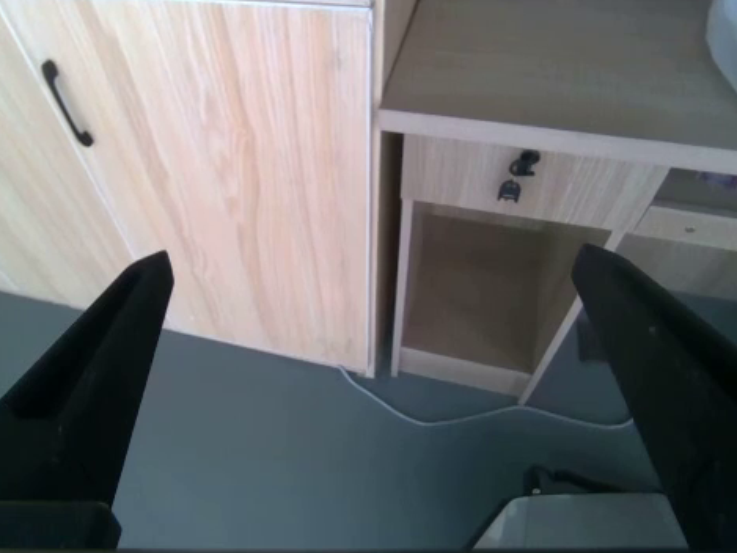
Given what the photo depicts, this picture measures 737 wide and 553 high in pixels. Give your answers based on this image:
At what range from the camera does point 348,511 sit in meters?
0.964

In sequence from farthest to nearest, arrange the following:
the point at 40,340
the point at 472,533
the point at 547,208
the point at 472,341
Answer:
1. the point at 40,340
2. the point at 472,341
3. the point at 472,533
4. the point at 547,208

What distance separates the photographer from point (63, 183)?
79.6 centimetres

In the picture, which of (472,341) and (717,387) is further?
(472,341)

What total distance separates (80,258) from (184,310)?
22.4 cm

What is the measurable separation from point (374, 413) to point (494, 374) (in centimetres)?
25.8

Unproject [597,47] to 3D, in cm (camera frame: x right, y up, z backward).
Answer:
(27.8, 28.0, -66.4)

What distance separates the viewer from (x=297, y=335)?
1005mm

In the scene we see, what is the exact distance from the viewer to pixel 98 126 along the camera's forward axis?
682 mm

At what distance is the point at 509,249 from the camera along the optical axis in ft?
3.948

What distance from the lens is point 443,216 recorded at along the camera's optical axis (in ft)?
4.111

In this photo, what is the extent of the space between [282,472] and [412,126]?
2.392 feet

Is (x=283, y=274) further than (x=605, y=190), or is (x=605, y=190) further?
(x=283, y=274)

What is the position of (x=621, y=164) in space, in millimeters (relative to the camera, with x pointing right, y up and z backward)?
(275, 123, -596)

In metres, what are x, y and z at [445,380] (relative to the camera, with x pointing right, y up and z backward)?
(0.162, -0.229, -1.140)

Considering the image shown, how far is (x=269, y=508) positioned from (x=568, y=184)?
76.9 cm

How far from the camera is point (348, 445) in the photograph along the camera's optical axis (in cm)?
104.4

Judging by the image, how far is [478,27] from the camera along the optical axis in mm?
694

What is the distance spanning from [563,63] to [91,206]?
73.4 centimetres

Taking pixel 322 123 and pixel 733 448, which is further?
pixel 322 123

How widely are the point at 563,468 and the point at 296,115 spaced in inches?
33.34

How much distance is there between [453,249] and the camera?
1198 millimetres

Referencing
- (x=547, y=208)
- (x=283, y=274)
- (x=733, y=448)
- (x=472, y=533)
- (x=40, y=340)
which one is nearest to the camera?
(x=733, y=448)
